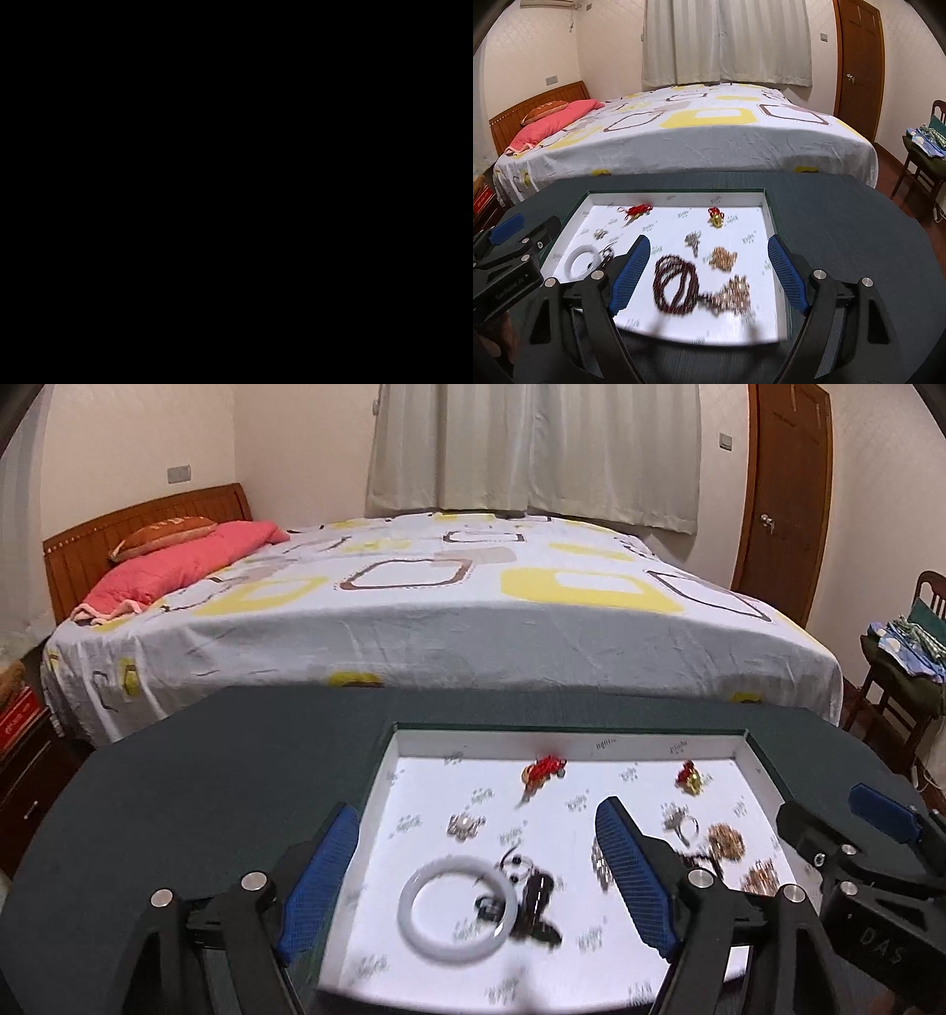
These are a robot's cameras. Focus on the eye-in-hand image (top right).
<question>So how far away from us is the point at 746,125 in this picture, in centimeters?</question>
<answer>approx. 40.2 cm</answer>
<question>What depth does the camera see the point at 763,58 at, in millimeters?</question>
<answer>approx. 1283 mm</answer>
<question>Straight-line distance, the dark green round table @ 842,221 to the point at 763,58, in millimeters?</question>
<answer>approx. 1651 mm</answer>
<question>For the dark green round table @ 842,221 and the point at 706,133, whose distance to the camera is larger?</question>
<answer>the point at 706,133</answer>
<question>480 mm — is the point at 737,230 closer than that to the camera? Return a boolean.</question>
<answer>true</answer>
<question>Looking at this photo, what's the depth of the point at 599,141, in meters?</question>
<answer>approx. 0.467 m</answer>
